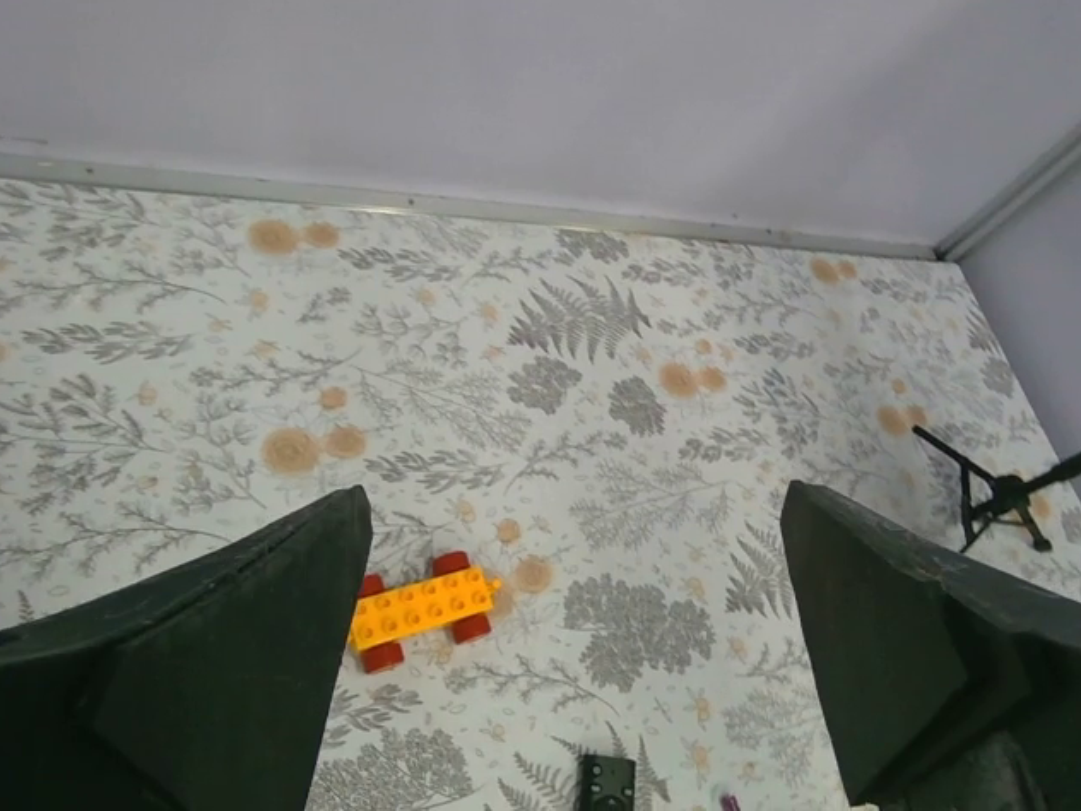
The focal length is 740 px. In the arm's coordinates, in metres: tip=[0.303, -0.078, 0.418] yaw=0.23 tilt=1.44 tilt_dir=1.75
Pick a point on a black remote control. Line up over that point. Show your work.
Black remote control: pixel (606, 772)
Spot straight below the gripper: (356, 749)
Error right in the picture ≈ 0.167 m
Error up in the picture ≈ -0.008 m
Picture right, in the arm's axes = (cos(yaw), sin(yaw)) = (cos(0.23), sin(0.23)) = (0.974, 0.228)
Picture up, in the arm's axes = (-sin(yaw), cos(yaw)) = (-0.228, 0.974)
Move = error right × picture right + error up × picture up = 0.167 × (0.974, 0.228) + (-0.008) × (-0.228, 0.974) = (0.164, 0.030) m
Goal = tip + move = (0.303, -0.078) + (0.164, 0.030) = (0.467, -0.048) m
Length of the move = √(0.164² + 0.030²) = 0.167 m
Already lined up (within 0.02 m)? 0.167 ≥ 0.02, so no
